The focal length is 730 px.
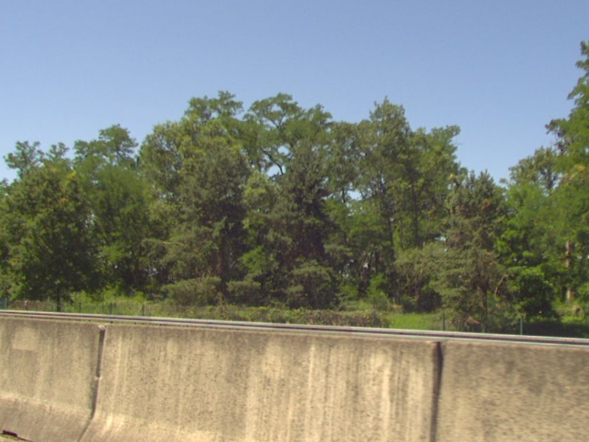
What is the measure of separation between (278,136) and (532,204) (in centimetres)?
2935

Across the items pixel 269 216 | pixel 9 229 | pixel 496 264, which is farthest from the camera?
pixel 269 216

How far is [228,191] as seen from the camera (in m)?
62.1

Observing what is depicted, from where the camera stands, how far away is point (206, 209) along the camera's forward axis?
6202 centimetres

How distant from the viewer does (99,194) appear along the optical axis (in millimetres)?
79348

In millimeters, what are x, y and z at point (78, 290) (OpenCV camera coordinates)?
(-19362, 6065, 65002)

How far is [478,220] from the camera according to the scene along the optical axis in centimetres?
6208

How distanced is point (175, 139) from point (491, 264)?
35.5 m

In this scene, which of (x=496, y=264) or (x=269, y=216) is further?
(x=269, y=216)

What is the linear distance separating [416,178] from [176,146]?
2611cm

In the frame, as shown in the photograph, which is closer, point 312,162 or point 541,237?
point 541,237

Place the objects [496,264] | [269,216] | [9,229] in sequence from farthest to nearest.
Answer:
[269,216], [9,229], [496,264]

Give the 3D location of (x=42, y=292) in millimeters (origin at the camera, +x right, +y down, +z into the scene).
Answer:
(-21623, 6026, 62525)

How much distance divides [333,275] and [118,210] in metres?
28.7

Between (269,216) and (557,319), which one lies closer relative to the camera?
(557,319)

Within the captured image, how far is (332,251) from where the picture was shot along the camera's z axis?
61.5m

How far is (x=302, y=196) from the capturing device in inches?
2511

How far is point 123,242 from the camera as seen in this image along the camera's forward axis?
79.6m

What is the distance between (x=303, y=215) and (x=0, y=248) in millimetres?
26940

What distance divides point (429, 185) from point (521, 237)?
19592 millimetres

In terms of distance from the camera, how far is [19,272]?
2431 inches

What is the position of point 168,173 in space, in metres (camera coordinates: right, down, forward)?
(-13.65, -4.94, 79.64)

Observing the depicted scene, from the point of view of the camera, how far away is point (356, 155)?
7523cm
